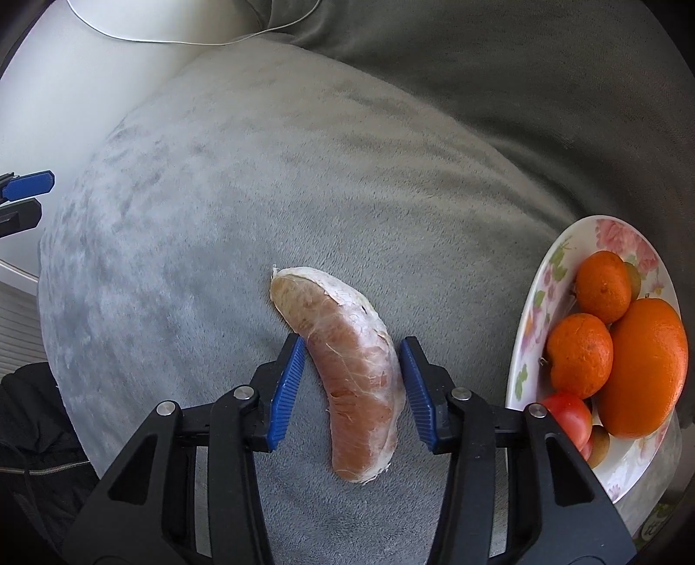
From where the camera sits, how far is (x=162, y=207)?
0.540 ft

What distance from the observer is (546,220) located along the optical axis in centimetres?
12.9

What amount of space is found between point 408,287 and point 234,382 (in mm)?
101

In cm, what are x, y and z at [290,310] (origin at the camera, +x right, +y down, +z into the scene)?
(-2.7, 1.7, 12.3)

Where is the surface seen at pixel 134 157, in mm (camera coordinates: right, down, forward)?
(-224, -121, 192)

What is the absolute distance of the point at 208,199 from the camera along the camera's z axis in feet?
0.524

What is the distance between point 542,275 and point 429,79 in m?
0.186

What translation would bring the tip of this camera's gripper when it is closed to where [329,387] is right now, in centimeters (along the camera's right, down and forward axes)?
(-1.0, 1.4, -1.7)

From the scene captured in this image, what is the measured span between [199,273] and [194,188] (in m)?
0.070

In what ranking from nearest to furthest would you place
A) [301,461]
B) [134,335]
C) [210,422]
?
[210,422]
[301,461]
[134,335]

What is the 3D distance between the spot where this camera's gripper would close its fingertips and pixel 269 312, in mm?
45

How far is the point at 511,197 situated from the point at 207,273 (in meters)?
0.188

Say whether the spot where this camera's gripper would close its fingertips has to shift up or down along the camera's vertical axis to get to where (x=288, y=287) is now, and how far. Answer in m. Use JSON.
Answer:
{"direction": "up", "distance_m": 0.030}

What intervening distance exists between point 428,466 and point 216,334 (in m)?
0.129

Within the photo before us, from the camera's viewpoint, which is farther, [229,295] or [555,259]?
[229,295]

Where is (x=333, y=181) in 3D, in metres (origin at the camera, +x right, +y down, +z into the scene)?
(-0.009, -0.055, 0.152)

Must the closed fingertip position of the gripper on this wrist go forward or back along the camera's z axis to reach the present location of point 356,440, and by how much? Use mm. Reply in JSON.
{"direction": "back", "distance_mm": 35}

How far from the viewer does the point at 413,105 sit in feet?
0.543

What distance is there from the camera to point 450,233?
134 millimetres

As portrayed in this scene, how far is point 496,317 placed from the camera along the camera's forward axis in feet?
0.393

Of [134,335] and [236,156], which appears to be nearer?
[134,335]

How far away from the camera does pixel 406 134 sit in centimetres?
15.8

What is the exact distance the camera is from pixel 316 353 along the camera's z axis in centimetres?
11.6

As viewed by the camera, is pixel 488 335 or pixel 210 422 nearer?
pixel 210 422

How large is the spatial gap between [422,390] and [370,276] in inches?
2.60

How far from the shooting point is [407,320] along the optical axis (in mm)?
125

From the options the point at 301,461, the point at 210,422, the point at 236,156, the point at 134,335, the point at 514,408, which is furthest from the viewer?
the point at 236,156
